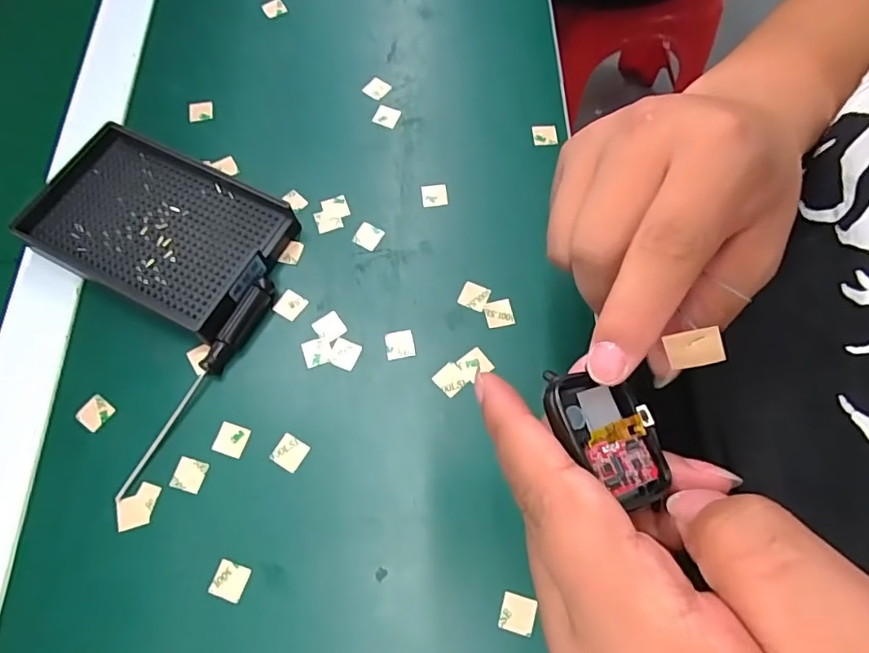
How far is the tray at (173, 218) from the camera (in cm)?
31.5
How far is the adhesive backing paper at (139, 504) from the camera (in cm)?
26.5
